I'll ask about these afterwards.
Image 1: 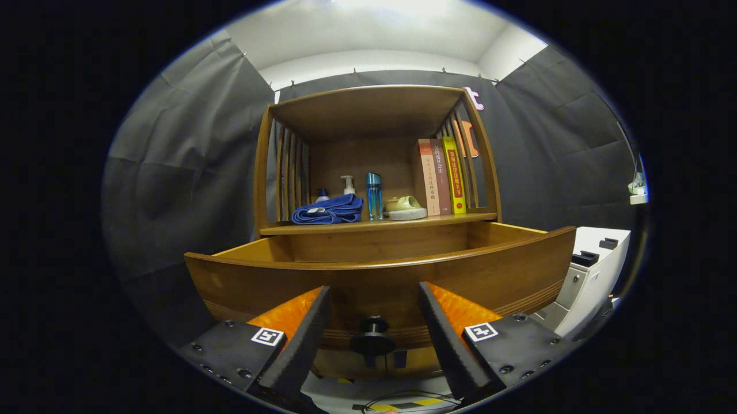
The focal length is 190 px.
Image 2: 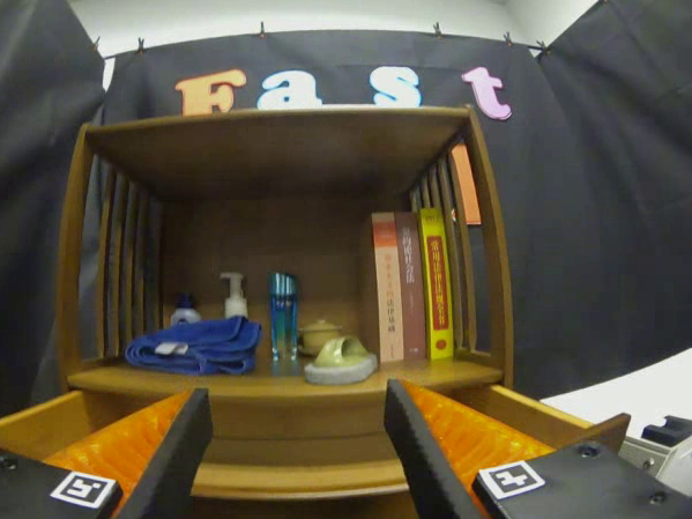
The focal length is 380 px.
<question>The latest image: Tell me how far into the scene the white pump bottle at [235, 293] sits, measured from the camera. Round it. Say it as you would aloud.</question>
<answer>seventy-four centimetres</answer>
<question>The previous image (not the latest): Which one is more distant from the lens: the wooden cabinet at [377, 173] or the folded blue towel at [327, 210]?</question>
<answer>the wooden cabinet</answer>
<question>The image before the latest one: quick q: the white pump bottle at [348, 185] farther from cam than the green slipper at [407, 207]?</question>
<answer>yes</answer>
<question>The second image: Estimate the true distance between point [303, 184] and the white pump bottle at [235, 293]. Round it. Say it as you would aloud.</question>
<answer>twenty-nine centimetres</answer>
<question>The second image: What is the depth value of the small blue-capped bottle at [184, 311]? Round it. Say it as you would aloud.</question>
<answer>seventy-one centimetres</answer>
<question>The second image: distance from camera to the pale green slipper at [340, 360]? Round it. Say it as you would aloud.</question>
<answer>forty-five centimetres</answer>
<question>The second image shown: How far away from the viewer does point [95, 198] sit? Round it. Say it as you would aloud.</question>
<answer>ninety-one centimetres</answer>
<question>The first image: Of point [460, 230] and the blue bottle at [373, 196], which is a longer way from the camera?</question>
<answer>the blue bottle at [373, 196]</answer>
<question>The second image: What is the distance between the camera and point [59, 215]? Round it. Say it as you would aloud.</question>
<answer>ninety-five centimetres</answer>
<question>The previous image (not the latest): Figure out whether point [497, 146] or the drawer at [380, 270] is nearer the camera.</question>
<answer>the drawer at [380, 270]</answer>
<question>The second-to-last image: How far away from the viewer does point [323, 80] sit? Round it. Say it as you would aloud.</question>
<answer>one hundred eighteen centimetres</answer>
